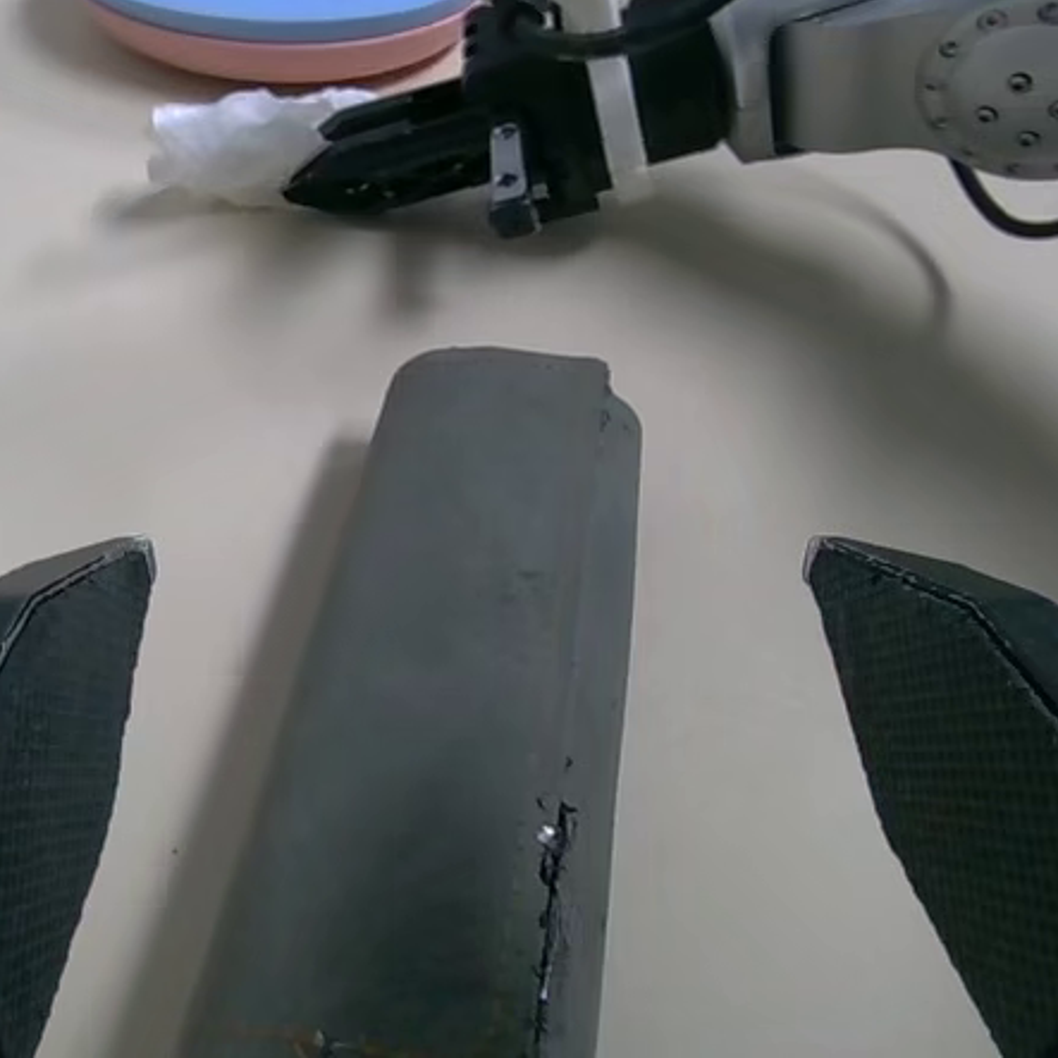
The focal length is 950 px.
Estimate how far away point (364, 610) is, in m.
0.178
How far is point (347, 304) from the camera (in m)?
0.291
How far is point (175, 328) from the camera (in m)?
0.280
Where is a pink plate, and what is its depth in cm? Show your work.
Location: (256, 53)
Endpoints: (111, 35), (445, 50)
Size in the image = √((445 - 111)² + (50 - 35)²) = 334 px
True size ≈ 13.6 cm
Distance = focal length · true size / size in the image = 950 · 13.6 / 334 = 38.7 cm
